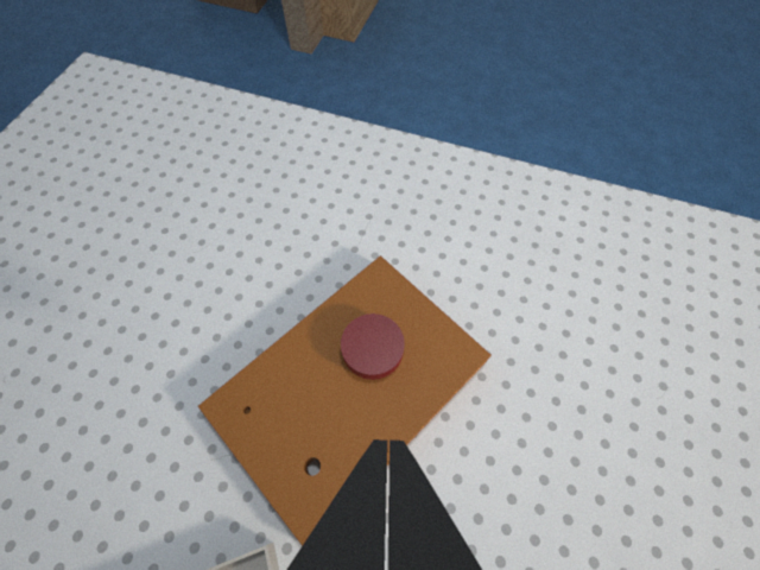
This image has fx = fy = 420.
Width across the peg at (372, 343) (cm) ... 4.4 centimeters
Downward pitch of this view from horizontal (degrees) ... 63°
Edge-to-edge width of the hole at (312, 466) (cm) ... 1.1 centimeters
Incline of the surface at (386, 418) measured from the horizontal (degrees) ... 0°
